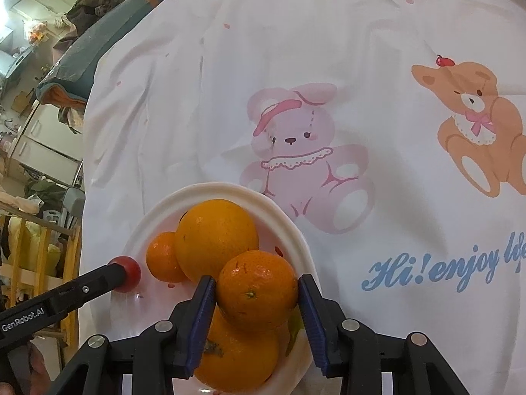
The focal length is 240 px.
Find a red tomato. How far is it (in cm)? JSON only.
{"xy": [127, 267], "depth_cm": 16.7}
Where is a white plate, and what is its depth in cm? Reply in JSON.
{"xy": [296, 235], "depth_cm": 14.7}
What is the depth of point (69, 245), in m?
1.154
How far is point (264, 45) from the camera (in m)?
0.235
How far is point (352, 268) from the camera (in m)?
0.134
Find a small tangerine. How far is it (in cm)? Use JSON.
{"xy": [162, 255], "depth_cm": 17.6}
